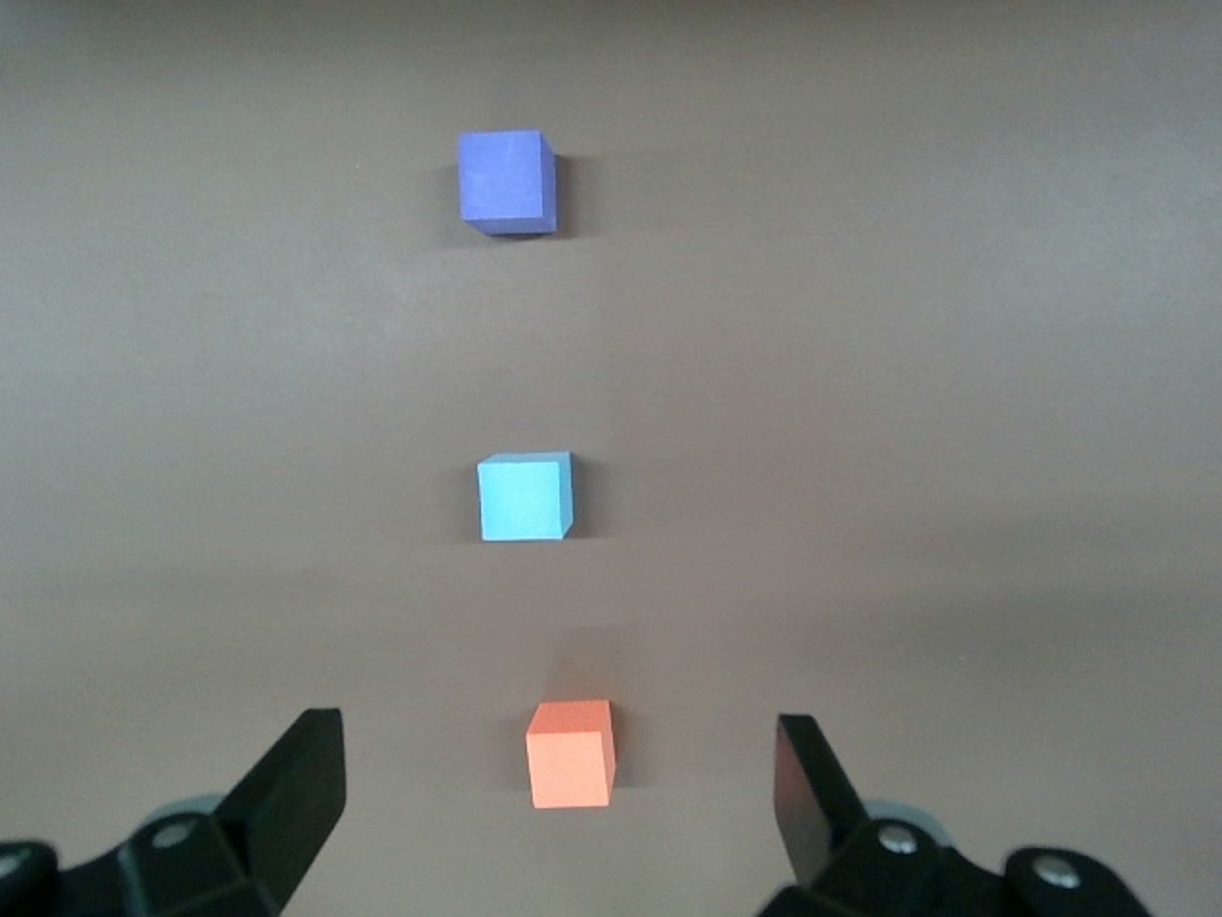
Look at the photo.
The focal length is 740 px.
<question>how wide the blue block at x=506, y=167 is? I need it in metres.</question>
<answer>Somewhere near 0.067 m.</answer>
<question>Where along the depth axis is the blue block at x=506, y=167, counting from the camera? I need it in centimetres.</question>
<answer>It's roughly 51.8 cm from the lens.</answer>
